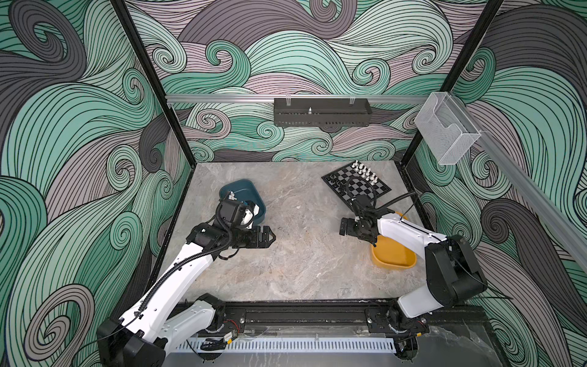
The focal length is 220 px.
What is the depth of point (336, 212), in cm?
104.2
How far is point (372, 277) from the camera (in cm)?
85.0
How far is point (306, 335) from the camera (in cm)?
72.2
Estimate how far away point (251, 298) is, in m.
0.797
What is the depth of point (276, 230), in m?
0.979
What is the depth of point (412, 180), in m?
1.228
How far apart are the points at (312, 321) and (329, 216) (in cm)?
43.3
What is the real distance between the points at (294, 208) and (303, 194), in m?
0.102
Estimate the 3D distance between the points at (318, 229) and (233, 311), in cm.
45.1
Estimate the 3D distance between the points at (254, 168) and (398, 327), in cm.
91.3
